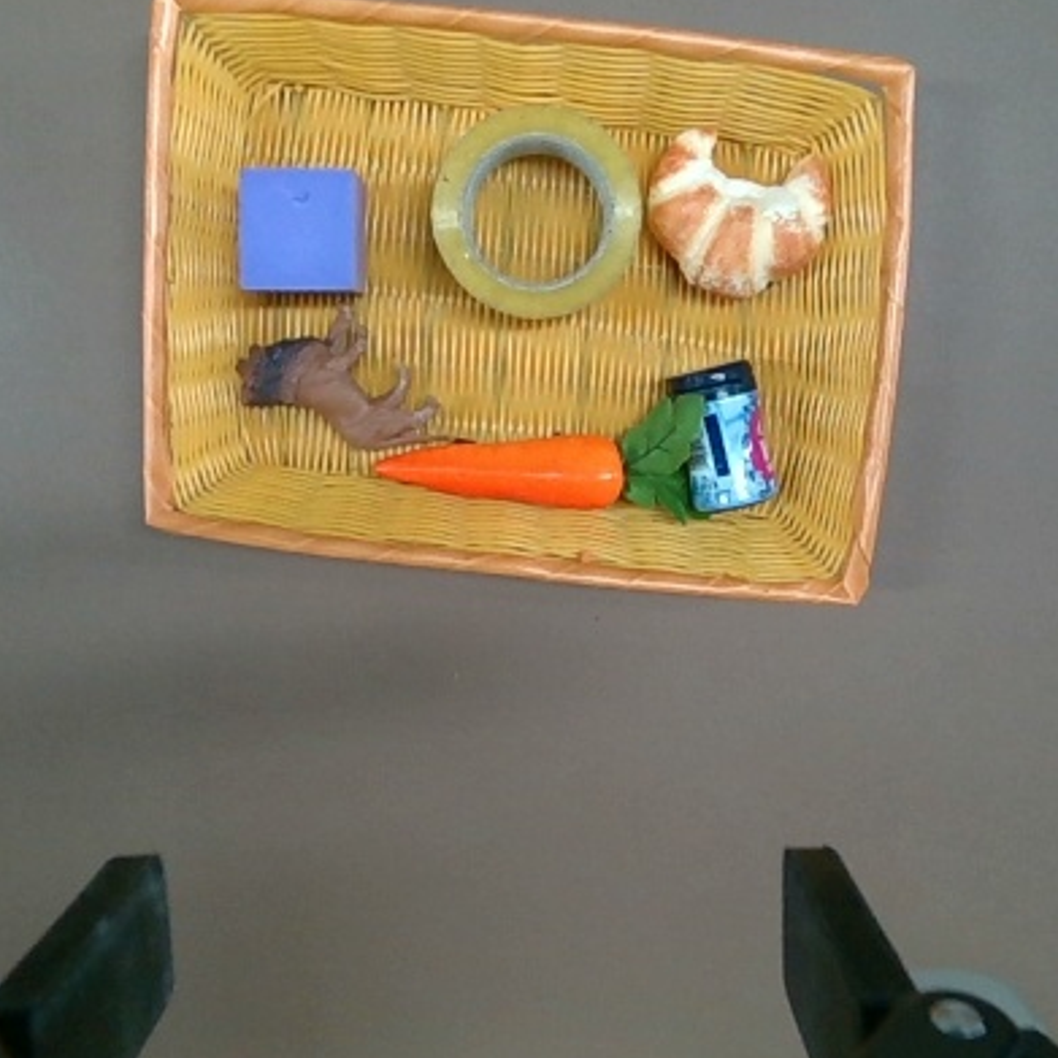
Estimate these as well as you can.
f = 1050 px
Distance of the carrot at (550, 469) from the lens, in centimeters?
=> 58.6 cm
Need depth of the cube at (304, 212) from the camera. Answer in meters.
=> 0.539 m
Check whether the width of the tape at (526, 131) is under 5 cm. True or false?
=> False
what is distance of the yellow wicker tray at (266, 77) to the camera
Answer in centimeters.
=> 57.5 cm
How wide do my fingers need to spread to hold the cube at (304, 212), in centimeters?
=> 6.3 cm
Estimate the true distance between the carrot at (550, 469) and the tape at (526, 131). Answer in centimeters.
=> 18.1 cm
